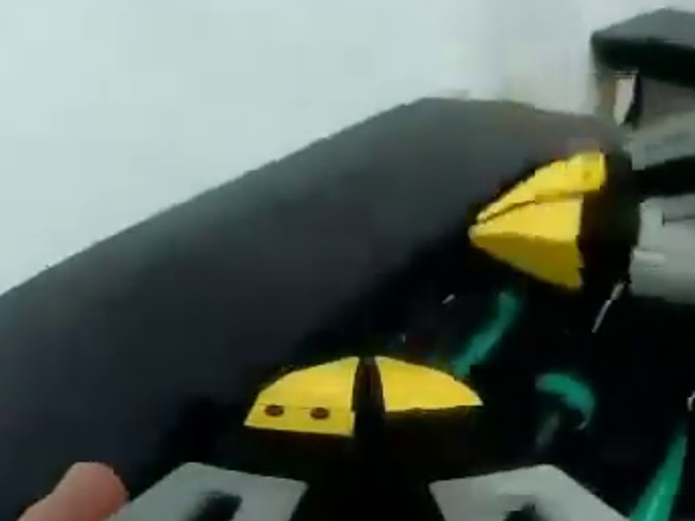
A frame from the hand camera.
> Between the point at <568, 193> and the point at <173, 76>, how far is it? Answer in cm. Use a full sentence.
The direct distance between the point at <173, 76> and the point at <568, 193> works out to 32.9 cm.
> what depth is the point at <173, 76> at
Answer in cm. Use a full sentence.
The point at <173, 76> lies at roughly 33.0 cm from the camera.
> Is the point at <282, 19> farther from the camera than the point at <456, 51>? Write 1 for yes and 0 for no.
0
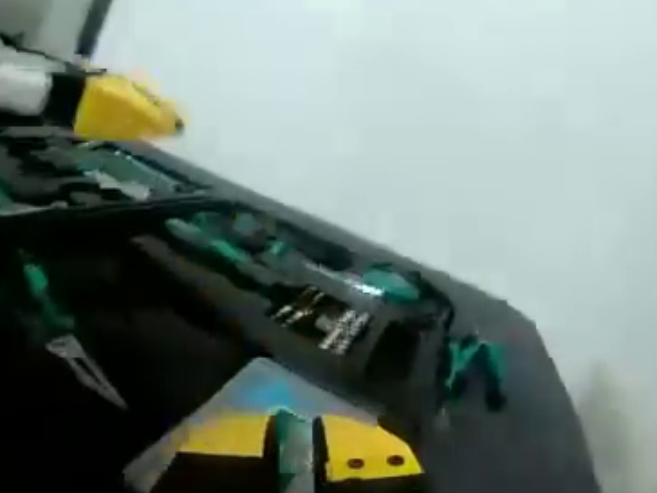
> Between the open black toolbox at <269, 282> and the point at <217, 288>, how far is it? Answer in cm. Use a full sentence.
The direct distance between the point at <217, 288> and the open black toolbox at <269, 282> works out to 5.1 cm.
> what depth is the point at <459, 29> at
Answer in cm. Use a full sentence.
The point at <459, 29> lies at roughly 57.7 cm from the camera.
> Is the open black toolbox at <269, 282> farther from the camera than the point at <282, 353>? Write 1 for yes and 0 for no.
1
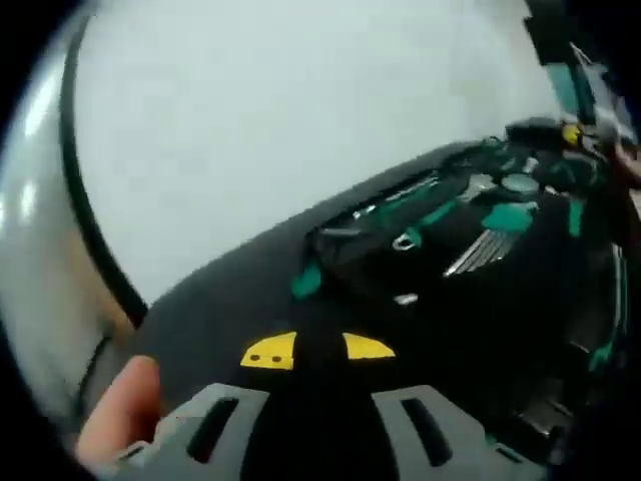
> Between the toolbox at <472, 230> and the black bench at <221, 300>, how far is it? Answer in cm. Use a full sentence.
The direct distance between the black bench at <221, 300> and the toolbox at <472, 230> works out to 33.1 cm.
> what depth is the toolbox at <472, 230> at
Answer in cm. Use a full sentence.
The toolbox at <472, 230> lies at roughly 15.1 cm from the camera.
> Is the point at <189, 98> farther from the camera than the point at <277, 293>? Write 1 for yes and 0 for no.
1
